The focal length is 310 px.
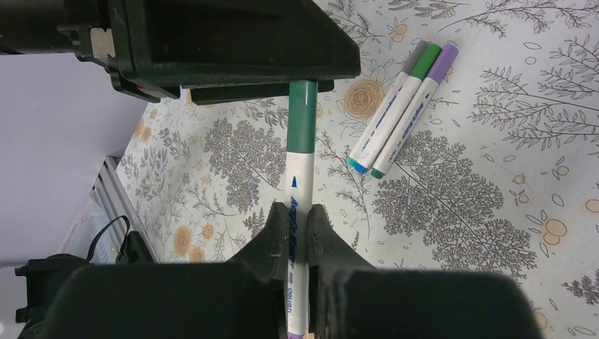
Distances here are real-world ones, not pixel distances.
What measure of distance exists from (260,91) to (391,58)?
168mm

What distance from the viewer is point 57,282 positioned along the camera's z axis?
1.079ft

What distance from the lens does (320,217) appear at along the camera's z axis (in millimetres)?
120

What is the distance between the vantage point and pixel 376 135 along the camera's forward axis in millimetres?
266

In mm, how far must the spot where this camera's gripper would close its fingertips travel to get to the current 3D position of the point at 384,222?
133

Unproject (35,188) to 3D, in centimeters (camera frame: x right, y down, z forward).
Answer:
(-49.1, 2.9, 55.6)

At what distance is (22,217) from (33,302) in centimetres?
37.0

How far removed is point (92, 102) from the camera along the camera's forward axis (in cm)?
53.5

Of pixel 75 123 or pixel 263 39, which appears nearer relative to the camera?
pixel 263 39

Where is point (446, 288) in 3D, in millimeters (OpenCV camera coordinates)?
(16, 12, 33)

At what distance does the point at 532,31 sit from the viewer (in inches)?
8.69

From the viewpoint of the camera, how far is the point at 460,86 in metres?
0.24

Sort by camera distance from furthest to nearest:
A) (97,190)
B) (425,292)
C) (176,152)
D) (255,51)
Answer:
1. (97,190)
2. (176,152)
3. (255,51)
4. (425,292)

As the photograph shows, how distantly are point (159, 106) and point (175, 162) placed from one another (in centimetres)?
12.3

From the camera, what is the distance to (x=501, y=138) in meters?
0.22

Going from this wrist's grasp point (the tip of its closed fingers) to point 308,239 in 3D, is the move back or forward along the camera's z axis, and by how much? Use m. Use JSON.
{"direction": "back", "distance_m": 0.052}

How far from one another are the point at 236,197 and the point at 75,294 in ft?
1.12

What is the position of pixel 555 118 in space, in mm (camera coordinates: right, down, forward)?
(171, -37, 204)

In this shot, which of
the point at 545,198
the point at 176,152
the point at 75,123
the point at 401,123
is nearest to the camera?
the point at 545,198

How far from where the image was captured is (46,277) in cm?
32.6

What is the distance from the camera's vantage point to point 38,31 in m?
0.12

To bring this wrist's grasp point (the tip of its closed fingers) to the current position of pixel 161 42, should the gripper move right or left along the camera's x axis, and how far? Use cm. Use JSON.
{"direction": "left", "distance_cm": 4.7}

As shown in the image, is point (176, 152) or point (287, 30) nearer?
point (287, 30)

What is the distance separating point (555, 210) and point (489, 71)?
11.1cm

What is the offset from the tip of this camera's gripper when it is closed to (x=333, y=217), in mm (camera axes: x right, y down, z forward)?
(30, 24, 139)

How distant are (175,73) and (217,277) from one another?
0.09 metres

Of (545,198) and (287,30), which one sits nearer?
(287,30)
